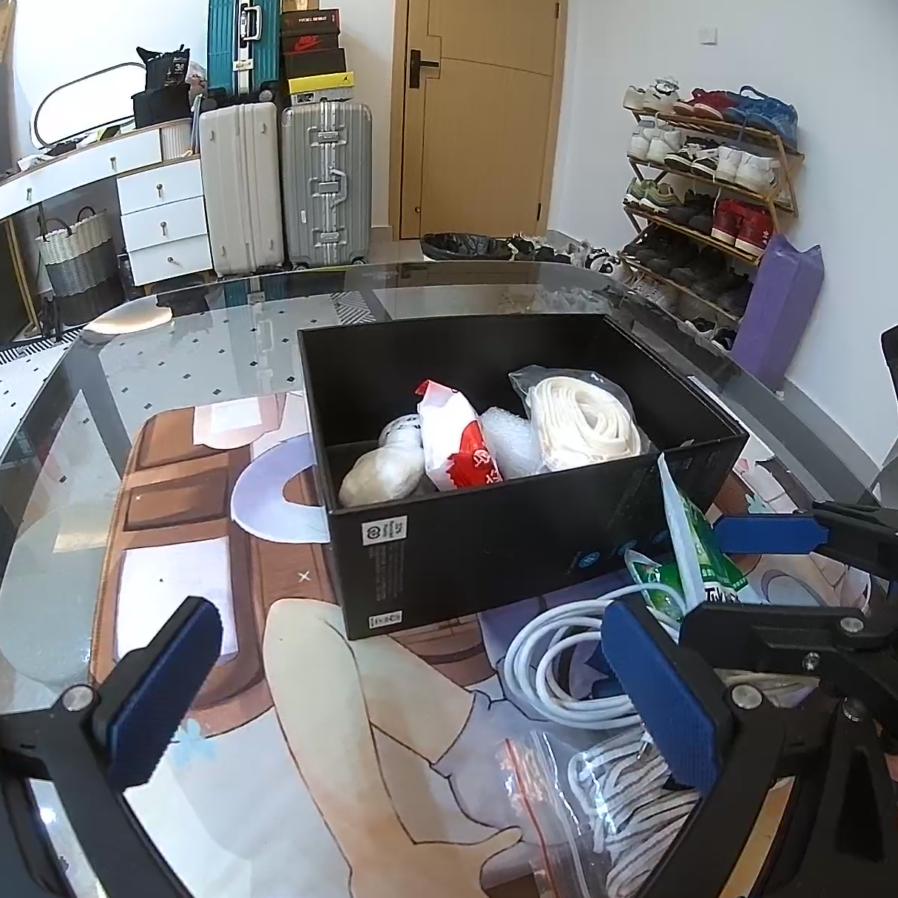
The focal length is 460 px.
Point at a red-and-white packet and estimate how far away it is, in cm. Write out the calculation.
Location: (453, 439)
Endpoints: (423, 446), (480, 424)
Span in the image = √((480 - 423)² + (446 - 424)²) = 61 px
Real span ≈ 2.5 cm
Distance = focal length × real span / span in the image = 460 × 2.5 / 61 = 18.9 cm
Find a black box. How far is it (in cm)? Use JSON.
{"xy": [475, 553], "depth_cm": 14.8}
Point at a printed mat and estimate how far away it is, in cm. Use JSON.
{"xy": [342, 679], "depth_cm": 15.5}
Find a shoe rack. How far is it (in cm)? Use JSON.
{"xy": [705, 198], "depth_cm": 117.1}
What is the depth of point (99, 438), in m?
0.258
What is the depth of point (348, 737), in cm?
13.8
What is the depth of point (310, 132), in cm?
130.8
